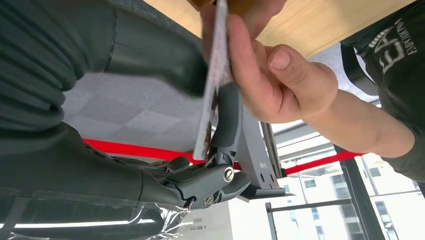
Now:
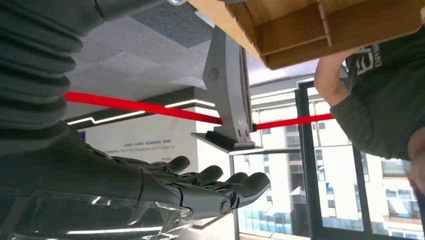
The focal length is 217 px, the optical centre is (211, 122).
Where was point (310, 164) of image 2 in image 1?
[369, 217]
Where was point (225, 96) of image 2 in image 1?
[241, 134]
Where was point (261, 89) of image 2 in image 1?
[290, 134]
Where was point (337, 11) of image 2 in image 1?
out of view
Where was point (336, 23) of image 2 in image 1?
out of view
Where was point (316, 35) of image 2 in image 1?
out of view
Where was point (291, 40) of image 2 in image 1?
out of view
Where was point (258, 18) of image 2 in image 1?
out of view
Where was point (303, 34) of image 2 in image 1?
out of view
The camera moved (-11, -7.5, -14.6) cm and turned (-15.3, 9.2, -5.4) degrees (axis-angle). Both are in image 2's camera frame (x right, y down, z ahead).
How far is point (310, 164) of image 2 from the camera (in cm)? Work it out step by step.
Same point in image 1: (369, 217)
Lens distortion: small
Corrected for the turn = (369, 217) rotated by (15.3, -9.2, 5.4) degrees = (306, 159)
Shift in y = 159 - 164 = -5 px, too small to triangulate
Estimated depth ≈ 296.2 cm
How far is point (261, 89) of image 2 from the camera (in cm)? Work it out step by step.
Same point in image 1: (290, 134)
Lens distortion: small
Corrected for the turn = (290, 134) rotated by (15.3, -9.2, 5.4) degrees = (255, 82)
Shift in y = 82 - 89 = -7 px, too small to triangulate
Estimated depth ≈ 359.3 cm
